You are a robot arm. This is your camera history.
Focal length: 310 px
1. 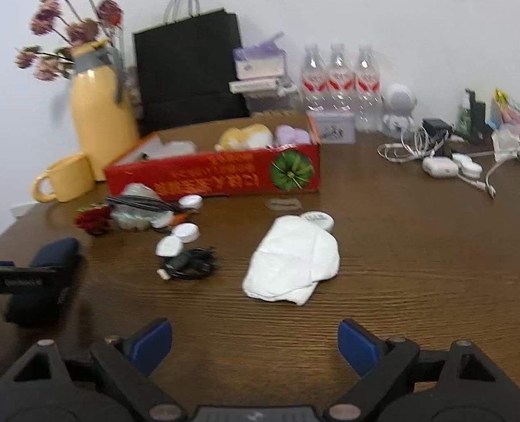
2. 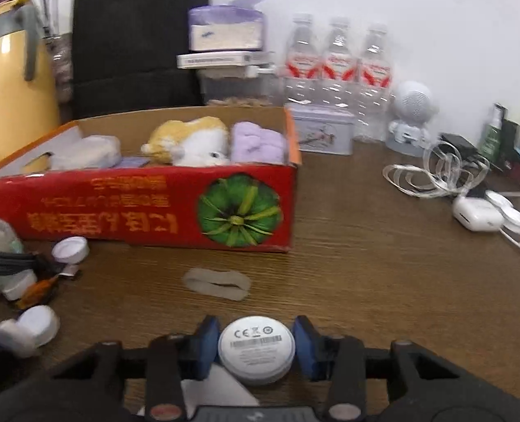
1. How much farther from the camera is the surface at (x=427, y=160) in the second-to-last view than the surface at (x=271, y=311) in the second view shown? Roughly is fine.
27 centimeters
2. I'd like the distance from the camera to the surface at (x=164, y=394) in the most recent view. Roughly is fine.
6 centimeters
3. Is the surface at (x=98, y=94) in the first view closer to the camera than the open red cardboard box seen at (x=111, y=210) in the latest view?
no
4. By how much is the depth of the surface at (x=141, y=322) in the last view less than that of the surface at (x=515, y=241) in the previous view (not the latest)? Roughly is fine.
10 centimeters
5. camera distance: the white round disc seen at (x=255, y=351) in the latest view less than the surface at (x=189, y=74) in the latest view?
yes
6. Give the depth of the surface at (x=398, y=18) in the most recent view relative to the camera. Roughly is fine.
42 centimeters
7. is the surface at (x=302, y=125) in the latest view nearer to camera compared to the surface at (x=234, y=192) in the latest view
no
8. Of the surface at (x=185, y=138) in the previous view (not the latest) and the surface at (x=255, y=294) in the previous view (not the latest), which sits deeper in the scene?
the surface at (x=185, y=138) in the previous view (not the latest)
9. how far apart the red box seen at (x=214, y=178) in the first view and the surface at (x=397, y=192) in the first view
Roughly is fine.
26 centimeters
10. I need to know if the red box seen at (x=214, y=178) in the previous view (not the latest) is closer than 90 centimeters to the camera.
yes
